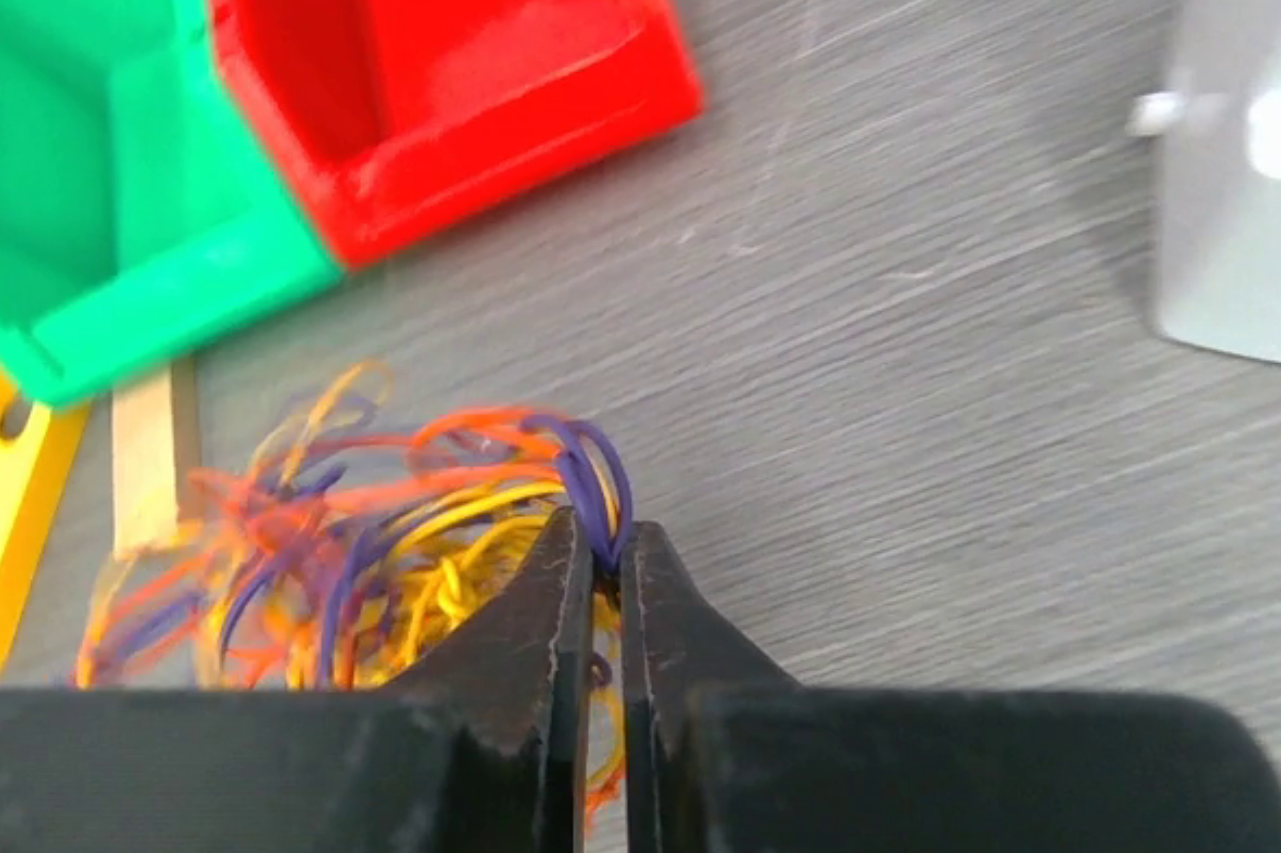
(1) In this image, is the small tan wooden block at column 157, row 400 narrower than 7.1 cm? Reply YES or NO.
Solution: YES
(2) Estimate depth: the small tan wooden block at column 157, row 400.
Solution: 31.9 cm
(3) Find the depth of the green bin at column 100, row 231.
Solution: 35.8 cm
